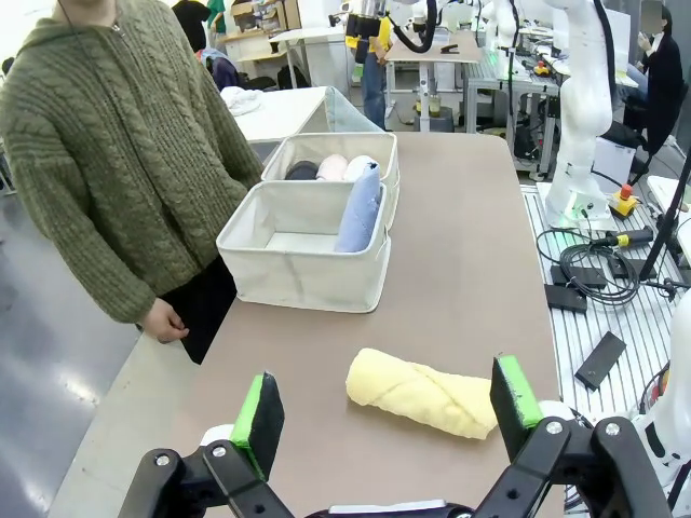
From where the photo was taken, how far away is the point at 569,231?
1076mm

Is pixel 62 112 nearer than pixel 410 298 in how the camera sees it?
Yes

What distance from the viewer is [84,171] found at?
530 mm

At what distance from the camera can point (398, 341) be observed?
660mm

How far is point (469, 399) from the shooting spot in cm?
51.9

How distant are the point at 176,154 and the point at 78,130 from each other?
19.2 centimetres

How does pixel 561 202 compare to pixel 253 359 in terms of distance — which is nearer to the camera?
pixel 253 359

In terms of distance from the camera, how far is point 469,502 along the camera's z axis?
44.4 centimetres

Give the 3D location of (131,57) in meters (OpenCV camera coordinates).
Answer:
(-0.343, -0.349, 0.524)

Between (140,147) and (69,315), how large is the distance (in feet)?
6.05

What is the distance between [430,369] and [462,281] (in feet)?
0.89

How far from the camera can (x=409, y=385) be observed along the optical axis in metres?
0.53

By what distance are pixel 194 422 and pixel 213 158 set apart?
0.49 meters

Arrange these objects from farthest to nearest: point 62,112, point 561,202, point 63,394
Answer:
1. point 63,394
2. point 561,202
3. point 62,112

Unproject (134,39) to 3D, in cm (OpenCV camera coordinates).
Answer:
(-34.3, -38.6, 52.2)

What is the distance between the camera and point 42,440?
50.79 inches

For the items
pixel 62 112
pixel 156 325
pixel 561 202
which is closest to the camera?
pixel 62 112

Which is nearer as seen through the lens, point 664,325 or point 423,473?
point 423,473

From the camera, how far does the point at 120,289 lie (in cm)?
59.3

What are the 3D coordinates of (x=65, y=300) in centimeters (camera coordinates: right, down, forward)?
(-164.9, 20.1, 197.7)

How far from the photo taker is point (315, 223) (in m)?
0.83

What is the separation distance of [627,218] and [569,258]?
0.46 metres

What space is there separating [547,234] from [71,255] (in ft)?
3.94
